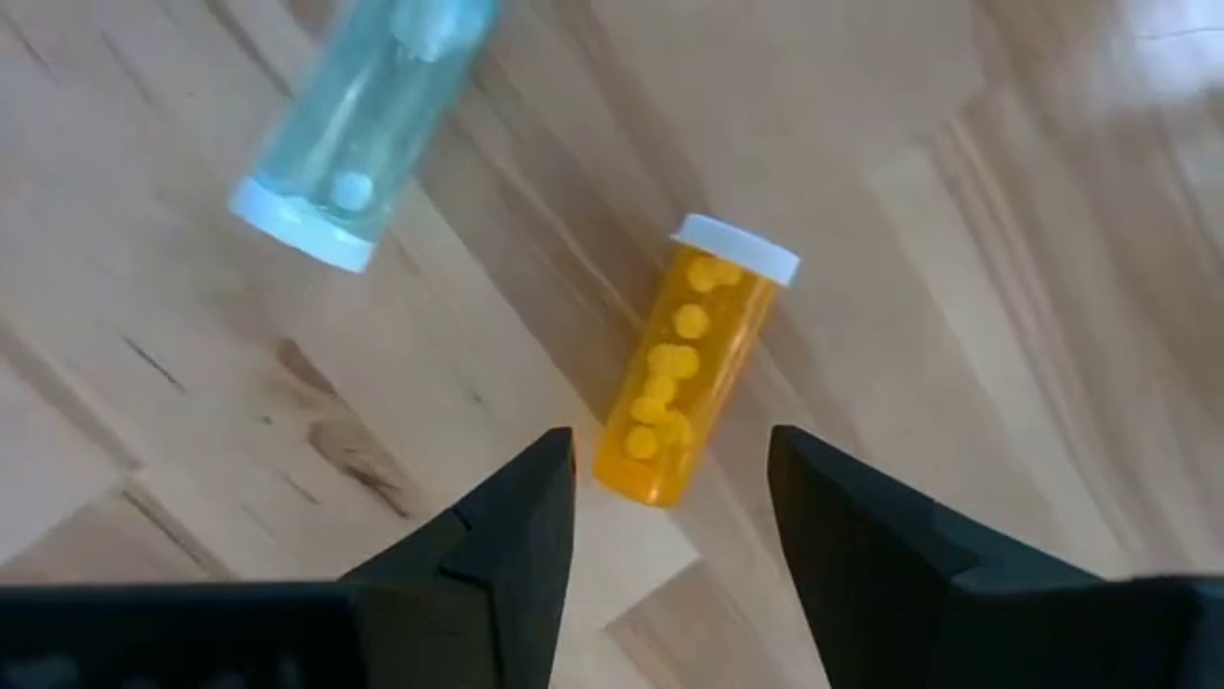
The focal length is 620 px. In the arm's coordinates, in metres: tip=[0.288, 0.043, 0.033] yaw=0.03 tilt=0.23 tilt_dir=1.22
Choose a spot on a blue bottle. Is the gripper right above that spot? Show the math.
Blue bottle: at (375, 115)
Going straight down, the gripper lands at: (665, 416)
Error right in the picture ≈ -0.057 m
Error up in the picture ≈ 0.061 m
Picture right, in the arm's axes = (cos(yaw), sin(yaw)) = (cos(0.03), sin(0.03)) = (1.000, 0.030)
Picture up, in the arm's axes = (-sin(yaw), cos(yaw)) = (-0.030, 1.000)
Move = error right × picture right + error up × picture up = -0.057 × (1.000, 0.030) + 0.061 × (-0.030, 1.000) = (-0.059, 0.059) m
Target = tip + move = (0.288, 0.043) + (-0.059, 0.059) = (0.229, 0.102) m
Length of the move = √((-0.059)² + 0.059²) = 0.083 m
Lined up (within 0.02 m)? 0.083 ≥ 0.02, so no
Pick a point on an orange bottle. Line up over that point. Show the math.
Orange bottle: at (683, 360)
Going straight down, the gripper lands at: (665, 416)
Error right in the picture ≈ 0.004 m
Error up in the picture ≈ 0.012 m
Picture right, in the arm's axes = (cos(yaw), sin(yaw)) = (cos(0.03), sin(0.03)) = (1.000, 0.030)
Picture up, in the arm's axes = (-sin(yaw), cos(yaw)) = (-0.030, 1.000)
Move = error right × picture right + error up × picture up = 0.004 × (1.000, 0.030) + 0.012 × (-0.030, 1.000) = (0.004, 0.012) m
Target = tip + move = (0.288, 0.043) + (0.004, 0.012) = (0.292, 0.055) m
Length of the move = √(0.004² + 0.012²) = 0.013 m
Lined up before moving (within 0.02 m)? 0.013 < 0.02, so yes
